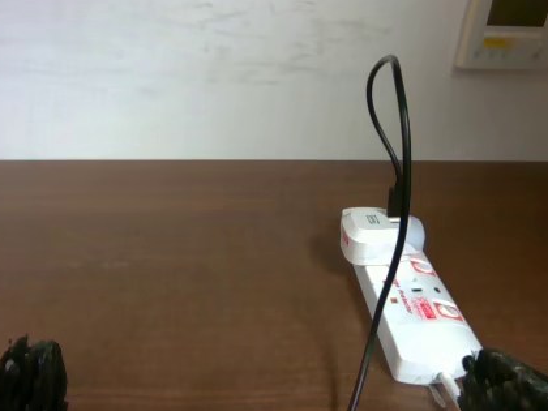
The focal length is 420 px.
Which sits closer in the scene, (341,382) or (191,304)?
(341,382)

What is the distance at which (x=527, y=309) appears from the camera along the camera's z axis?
0.368 m

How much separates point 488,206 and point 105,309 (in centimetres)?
46.1

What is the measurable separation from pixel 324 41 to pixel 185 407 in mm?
468

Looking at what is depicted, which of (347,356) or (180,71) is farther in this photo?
(180,71)

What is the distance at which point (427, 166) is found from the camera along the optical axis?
2.098ft

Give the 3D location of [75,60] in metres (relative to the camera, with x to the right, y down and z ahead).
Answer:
(-0.256, -0.186, 0.542)

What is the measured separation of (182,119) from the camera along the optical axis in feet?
1.943

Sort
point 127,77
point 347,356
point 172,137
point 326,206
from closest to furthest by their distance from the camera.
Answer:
point 347,356 < point 326,206 < point 127,77 < point 172,137

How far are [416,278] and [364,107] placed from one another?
32.4 centimetres

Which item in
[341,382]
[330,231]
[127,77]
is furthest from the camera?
[127,77]

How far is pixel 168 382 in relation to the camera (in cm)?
28.7

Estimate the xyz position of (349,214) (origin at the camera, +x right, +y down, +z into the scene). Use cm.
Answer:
(6.8, 0.8, 38.5)

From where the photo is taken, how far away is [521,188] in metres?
0.588

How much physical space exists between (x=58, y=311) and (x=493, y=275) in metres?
0.396

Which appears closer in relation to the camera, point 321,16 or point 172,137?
point 321,16

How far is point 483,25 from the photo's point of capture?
554 millimetres

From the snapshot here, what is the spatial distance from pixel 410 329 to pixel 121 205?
1.141 feet

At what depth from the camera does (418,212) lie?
0.514 meters

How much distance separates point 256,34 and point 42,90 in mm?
291

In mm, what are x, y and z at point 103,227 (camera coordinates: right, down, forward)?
(-184, 24, 454)

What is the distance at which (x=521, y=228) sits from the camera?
49.0cm

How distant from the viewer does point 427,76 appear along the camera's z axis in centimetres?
59.5
